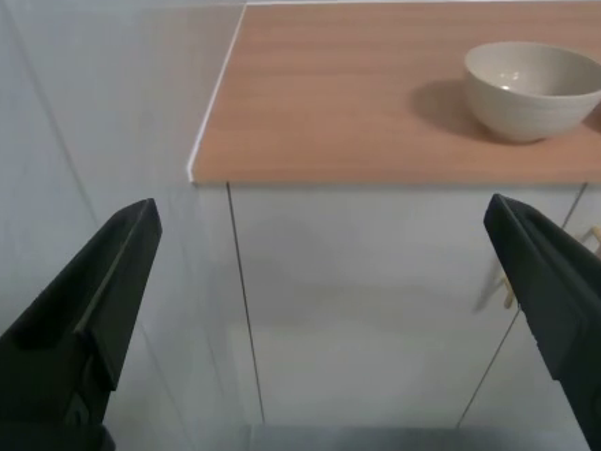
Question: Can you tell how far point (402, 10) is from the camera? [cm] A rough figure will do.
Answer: 85 cm

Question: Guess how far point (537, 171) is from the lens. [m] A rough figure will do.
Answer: 0.44 m

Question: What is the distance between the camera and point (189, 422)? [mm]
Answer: 449 mm

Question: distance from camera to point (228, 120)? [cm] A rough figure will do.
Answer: 49 cm

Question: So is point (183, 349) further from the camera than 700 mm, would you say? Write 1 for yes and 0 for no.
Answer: 0

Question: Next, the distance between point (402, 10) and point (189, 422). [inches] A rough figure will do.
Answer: 31 in

